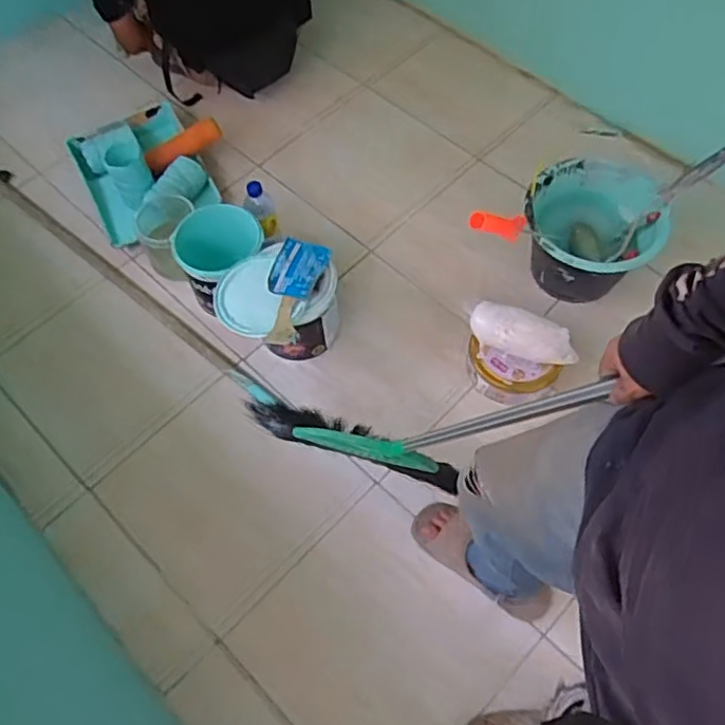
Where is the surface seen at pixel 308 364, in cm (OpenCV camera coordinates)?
(-11.6, 0.3, 142.5)

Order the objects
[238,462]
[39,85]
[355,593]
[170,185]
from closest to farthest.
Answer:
[355,593], [238,462], [170,185], [39,85]

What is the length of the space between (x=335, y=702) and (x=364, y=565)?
22.9cm

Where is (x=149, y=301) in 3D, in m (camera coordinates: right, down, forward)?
(-0.479, -0.137, 1.510)

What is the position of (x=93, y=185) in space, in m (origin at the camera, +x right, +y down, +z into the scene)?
(-0.669, -0.440, 1.670)

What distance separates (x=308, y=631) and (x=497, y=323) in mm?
669

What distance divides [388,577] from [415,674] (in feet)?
0.546

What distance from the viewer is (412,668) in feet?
3.785

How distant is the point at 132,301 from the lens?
59.04 inches

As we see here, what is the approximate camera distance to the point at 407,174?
168.9cm

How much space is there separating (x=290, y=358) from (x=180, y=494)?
13.83 inches

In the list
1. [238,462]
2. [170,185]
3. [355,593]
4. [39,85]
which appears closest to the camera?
[355,593]

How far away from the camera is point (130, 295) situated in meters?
1.508

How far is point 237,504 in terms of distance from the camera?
1315 mm

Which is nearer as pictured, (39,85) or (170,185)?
(170,185)

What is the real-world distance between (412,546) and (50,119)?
1.800m

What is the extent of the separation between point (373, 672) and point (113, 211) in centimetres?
116.0

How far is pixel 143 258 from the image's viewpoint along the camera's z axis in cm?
157.9

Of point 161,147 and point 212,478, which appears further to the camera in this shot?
point 161,147

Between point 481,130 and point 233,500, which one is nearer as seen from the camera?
point 233,500

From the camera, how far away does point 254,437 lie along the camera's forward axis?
136.4cm

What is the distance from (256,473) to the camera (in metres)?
1.343

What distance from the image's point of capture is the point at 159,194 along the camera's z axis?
62.04 inches
